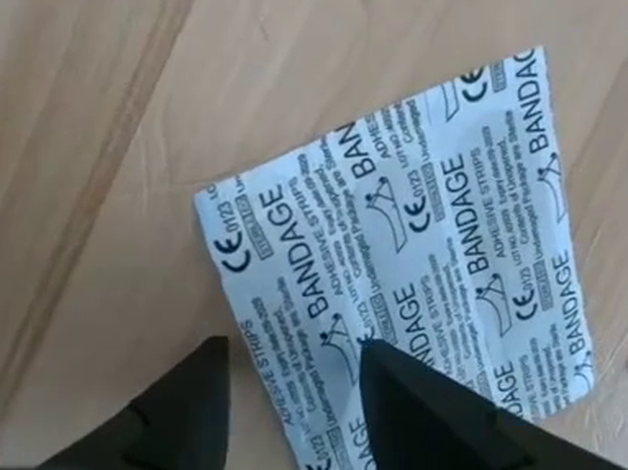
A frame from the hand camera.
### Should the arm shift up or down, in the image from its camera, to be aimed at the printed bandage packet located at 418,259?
up

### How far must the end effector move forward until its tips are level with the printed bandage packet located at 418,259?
9 millimetres

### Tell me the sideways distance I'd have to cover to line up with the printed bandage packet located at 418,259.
24 millimetres right

